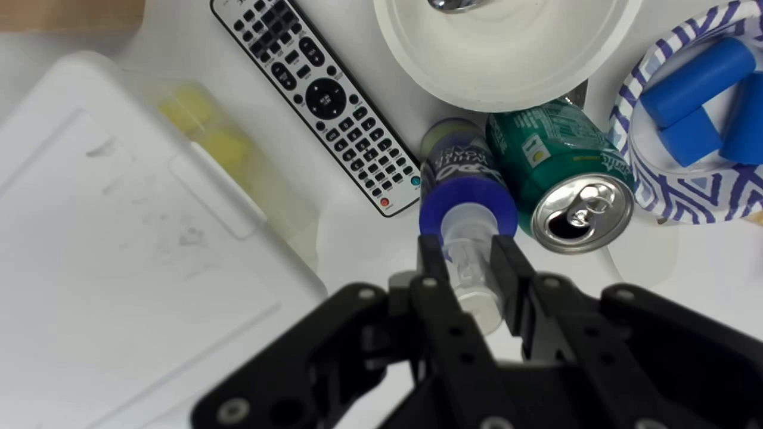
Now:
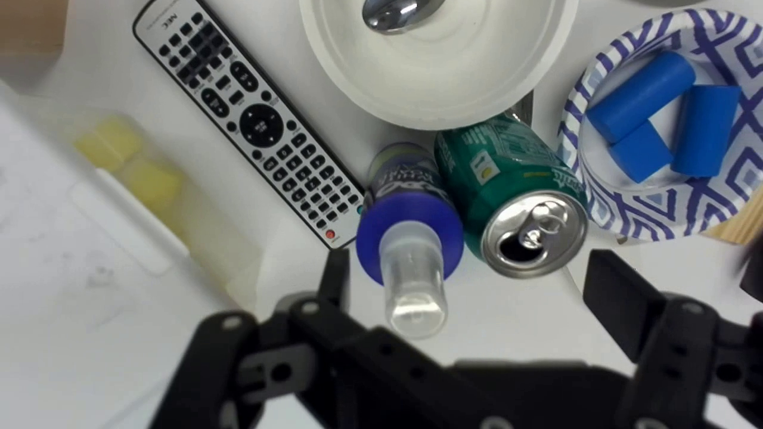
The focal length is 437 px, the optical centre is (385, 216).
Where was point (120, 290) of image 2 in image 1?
[208, 247]
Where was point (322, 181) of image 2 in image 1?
[379, 152]
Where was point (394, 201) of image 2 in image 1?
[454, 185]
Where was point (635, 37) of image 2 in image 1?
[698, 24]
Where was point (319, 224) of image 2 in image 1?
[375, 192]
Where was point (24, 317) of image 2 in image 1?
[126, 266]
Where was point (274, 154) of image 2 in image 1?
[336, 125]
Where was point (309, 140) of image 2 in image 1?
[369, 114]
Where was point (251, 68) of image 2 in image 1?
[318, 44]
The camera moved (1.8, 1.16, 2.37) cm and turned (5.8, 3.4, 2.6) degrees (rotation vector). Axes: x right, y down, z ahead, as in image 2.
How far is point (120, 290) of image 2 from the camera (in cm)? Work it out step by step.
Match in image 1: (208, 247)
Lens distortion: small
Without the rotation = (208, 247) rotated by (-5.8, -3.4, -2.6) degrees = (177, 302)
Disparity in x = 177 − 120 = 57 px
Pixels from centre = 177 − 385 = -208 px
Depth = (focal length × move right − pixels from centre × move ahead) / disparity = (437 × 1.8 − (-208) × 2.37) / 57 = (786.6 − (-492.96)) / 57 = 1279.56 / 57 = 22.4 cm
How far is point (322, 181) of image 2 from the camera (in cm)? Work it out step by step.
Match in image 1: (379, 152)
Lens distortion: small
Without the rotation = (379, 152) rotated by (-5.8, -3.4, -2.6) degrees = (351, 197)
Disparity in x = 351 − 322 = 29 px
Pixels from centre = 351 − 385 = -34 px
Depth = (focal length × move right − pixels from centre × move ahead) / disparity = (437 × 1.8 − (-34) × 2.37) / 29 = (786.6 − (-80.58)) / 29 = 867.18 / 29 = 29.9 cm
